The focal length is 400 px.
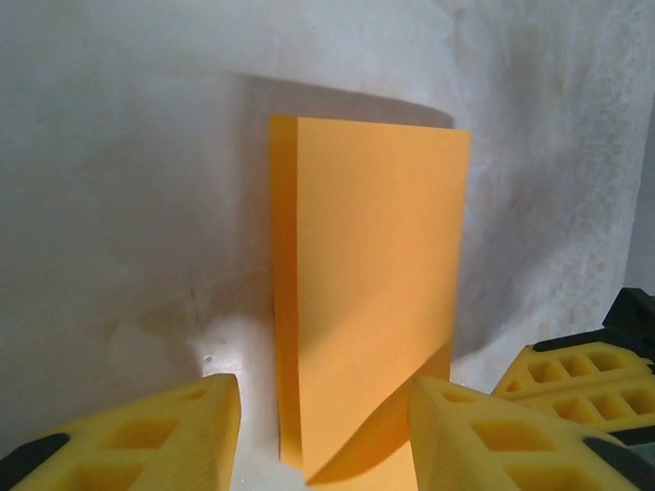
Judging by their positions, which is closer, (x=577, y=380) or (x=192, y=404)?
(x=192, y=404)

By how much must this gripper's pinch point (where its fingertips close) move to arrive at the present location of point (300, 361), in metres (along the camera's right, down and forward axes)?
(-0.006, -0.005, 0.011)

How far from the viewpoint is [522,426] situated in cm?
7.1

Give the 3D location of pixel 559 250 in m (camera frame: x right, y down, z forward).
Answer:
(0.179, 0.001, 0.299)

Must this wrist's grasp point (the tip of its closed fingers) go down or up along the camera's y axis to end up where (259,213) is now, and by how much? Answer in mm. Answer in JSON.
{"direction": "up", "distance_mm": 43}

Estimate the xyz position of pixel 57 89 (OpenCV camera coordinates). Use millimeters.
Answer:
(-45, -27, 68)

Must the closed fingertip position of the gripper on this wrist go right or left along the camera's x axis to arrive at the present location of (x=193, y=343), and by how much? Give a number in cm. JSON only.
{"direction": "left", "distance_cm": 3.0}

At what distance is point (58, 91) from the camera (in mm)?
68

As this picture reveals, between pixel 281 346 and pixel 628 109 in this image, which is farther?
pixel 628 109

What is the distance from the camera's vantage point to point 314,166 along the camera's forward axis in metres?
0.099

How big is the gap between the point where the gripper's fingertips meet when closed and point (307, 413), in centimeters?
1.9

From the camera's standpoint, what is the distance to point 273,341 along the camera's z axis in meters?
0.111

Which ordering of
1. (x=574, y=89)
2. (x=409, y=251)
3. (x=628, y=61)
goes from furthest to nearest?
(x=628, y=61), (x=574, y=89), (x=409, y=251)

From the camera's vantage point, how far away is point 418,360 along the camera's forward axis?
0.152 meters

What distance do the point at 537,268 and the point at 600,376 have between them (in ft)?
0.420

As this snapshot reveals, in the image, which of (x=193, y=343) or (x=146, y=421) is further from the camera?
(x=193, y=343)

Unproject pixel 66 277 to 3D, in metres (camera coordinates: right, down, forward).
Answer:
(-0.047, 0.005, 0.073)

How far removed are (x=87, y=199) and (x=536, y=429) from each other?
0.294 feet

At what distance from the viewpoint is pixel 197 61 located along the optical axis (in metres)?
0.084

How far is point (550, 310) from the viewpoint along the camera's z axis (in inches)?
11.99

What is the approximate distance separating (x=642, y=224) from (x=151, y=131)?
701 mm

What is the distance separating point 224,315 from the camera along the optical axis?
0.099 metres

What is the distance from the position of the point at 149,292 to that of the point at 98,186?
24 mm

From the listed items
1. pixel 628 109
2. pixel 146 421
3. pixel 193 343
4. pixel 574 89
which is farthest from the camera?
pixel 628 109

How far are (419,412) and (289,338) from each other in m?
0.037

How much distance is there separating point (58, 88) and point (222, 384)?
6.3cm

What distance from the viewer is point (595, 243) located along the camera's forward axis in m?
0.383
